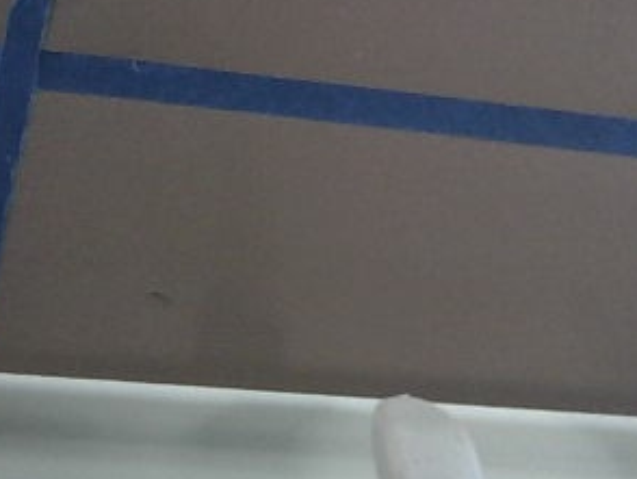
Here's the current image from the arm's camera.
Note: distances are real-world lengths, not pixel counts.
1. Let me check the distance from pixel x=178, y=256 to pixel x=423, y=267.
About 6 centimetres.
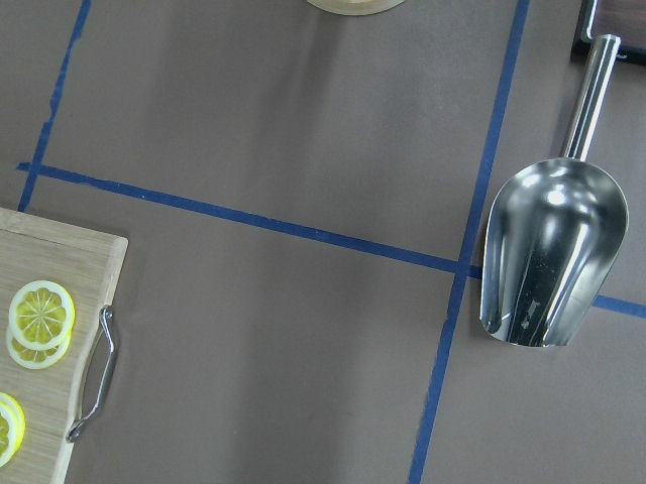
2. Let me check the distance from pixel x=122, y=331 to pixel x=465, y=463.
About 31 centimetres.
